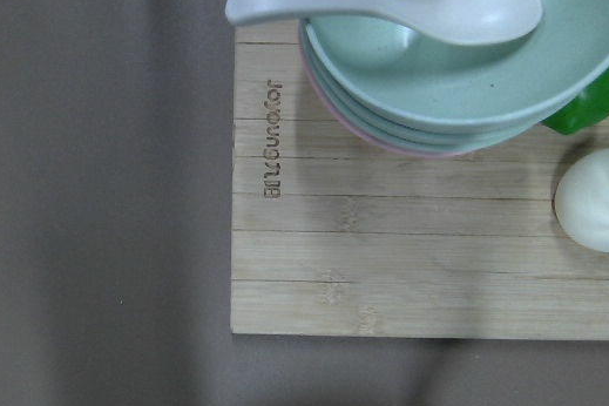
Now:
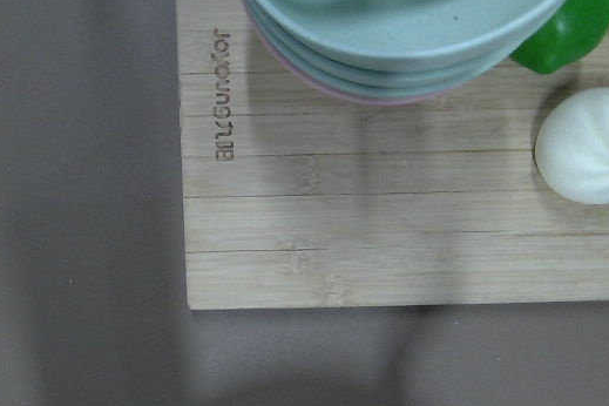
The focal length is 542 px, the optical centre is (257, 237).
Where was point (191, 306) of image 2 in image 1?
[233, 330]
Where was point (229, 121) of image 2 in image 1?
[277, 162]
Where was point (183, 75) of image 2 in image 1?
[238, 120]
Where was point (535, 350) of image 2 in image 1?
[550, 384]
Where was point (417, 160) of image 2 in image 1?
[446, 204]
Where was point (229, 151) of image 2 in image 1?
[276, 190]
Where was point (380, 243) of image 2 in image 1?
[410, 279]
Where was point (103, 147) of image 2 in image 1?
[160, 180]
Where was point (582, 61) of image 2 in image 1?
[599, 123]
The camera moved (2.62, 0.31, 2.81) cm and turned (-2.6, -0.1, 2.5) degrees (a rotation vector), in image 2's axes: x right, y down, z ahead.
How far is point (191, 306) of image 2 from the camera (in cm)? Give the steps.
In image 1: (233, 330)
Lens distortion: small
Corrected for the turn = (233, 330) rotated by (2.6, 0.1, -2.5) degrees = (238, 306)
Shift in x = 238 - 191 = 47 px
Pixels from centre = 238 - 257 = -19 px
Depth = (focal length × move right - pixels from centre × move ahead) / shift = (542 × 2.62 - (-19) × 2.81) / 47 = (1420.04 - (-53.39)) / 47 = 1473.43 / 47 = 31.3 cm
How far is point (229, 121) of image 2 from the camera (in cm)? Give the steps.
In image 1: (277, 162)
Lens distortion: small
Corrected for the turn = (277, 162) rotated by (2.6, 0.1, -2.5) degrees = (274, 136)
Shift in x = 274 - 229 = 45 px
Pixels from centre = 274 - 257 = 17 px
Depth = (focal length × move right - pixels from centre × move ahead) / shift = (542 × 2.62 - 17 × 2.81) / 45 = (1420.04 - 47.77) / 45 = 1372.27 / 45 = 30.5 cm
